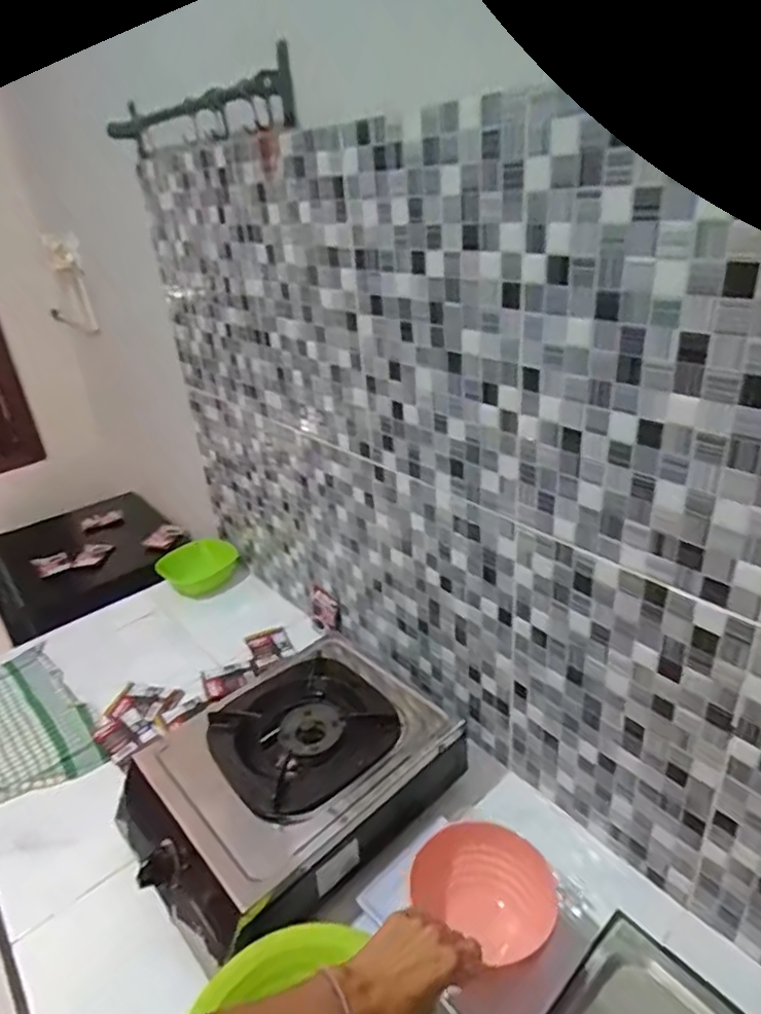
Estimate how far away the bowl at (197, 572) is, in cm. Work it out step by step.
Edges: (155, 566), (238, 566)
True span: about 17.5 cm
Apparent span = 238 - 155 = 83 px
Focal length: about 620 px
Distance from the camera = focal length * true span / apparent span = 620 * 17.5 / 83 = 130.7 cm
